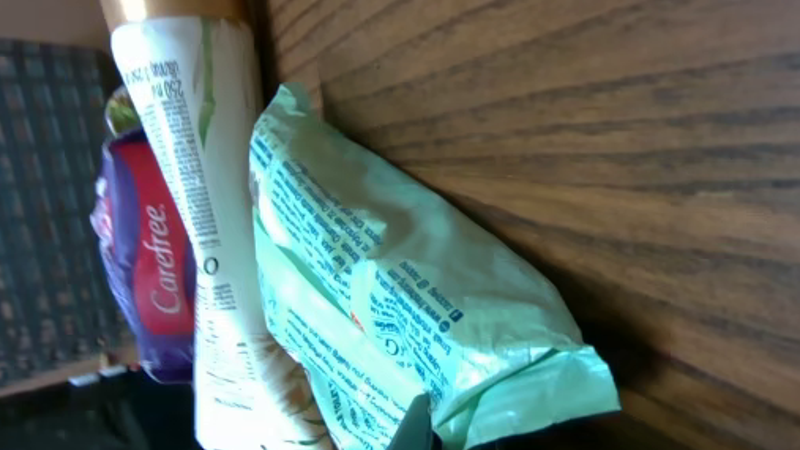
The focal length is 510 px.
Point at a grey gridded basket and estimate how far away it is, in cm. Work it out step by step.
Position in the image: (43, 321)
Opposite edges: (46, 45), (46, 370)
Size in the image = 370 - 45 = 325 px
Physical size ~ 35.3 cm
Depth = focal length * physical size / size in the image = 510 * 35.3 / 325 = 55.4 cm
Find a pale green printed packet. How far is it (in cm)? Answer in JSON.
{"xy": [411, 310], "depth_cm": 8.7}
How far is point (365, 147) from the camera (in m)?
0.135
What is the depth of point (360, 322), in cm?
10.2
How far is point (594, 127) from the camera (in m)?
0.073
